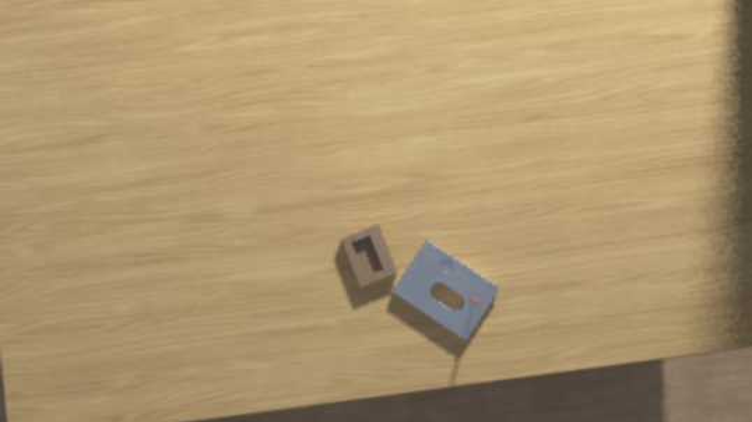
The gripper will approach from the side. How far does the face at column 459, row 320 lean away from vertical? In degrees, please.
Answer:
90°
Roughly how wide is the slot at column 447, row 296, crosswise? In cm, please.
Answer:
3 centimetres
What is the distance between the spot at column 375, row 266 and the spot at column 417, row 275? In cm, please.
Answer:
6 centimetres
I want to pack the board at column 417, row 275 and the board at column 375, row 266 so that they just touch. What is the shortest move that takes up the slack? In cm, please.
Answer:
1 centimetre
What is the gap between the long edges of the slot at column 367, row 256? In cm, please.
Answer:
3 centimetres
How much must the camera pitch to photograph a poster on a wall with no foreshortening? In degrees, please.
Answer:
87°
